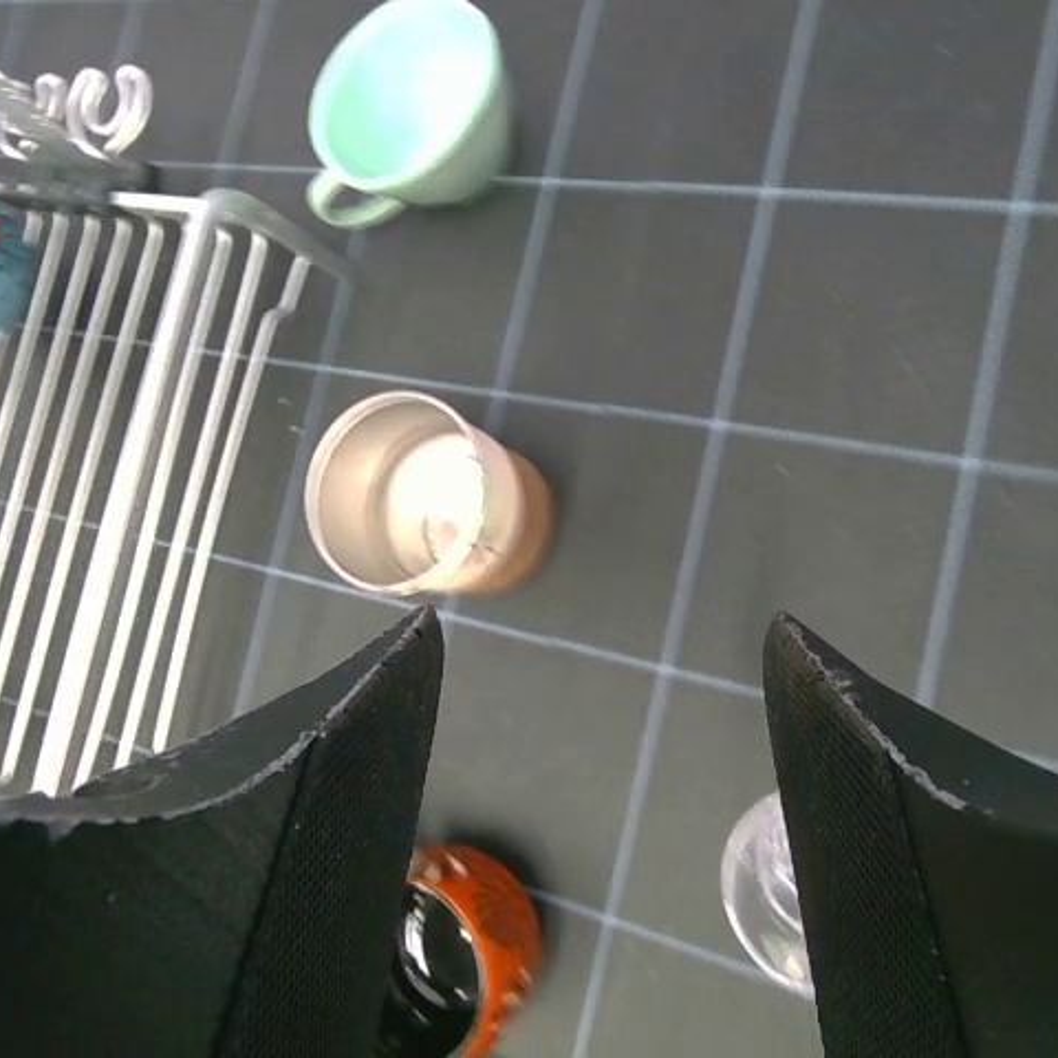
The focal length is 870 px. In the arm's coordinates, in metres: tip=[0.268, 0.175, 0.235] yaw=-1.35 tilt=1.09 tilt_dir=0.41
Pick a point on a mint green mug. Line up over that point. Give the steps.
Mint green mug: pixel (408, 104)
Spot straight below the gripper: (790, 665)
Gap right in the picture ≈ -0.168 m
Gap up in the picture ≈ 0.268 m
Picture right, in the arm's axes = (cos(yaw), sin(yaw)) = (cos(-1.35), sin(-1.35)) = (0.219, -0.976)
Picture up, in the arm's axes = (-sin(yaw), cos(yaw)) = (0.976, 0.219)
Move = gap right · picture right + gap up · picture up = -0.168 · (0.219, -0.976) + 0.268 · (0.976, 0.219) = (0.225, 0.223) m
New position = tip + move = (0.268, 0.175) + (0.225, 0.223) = (0.493, 0.398) m
Length of the move = √(0.225² + 0.223²) = 0.317 m
Lined up before moving (within 0.02 m)? 0.317 ≥ 0.02, so no
